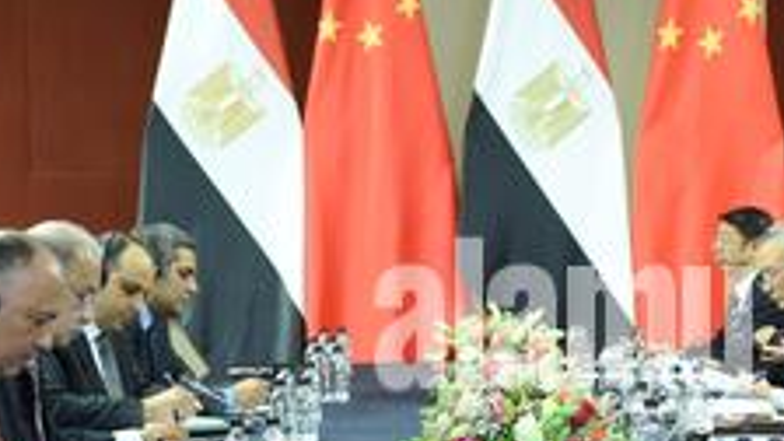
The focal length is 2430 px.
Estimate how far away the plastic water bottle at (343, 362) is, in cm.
796.9
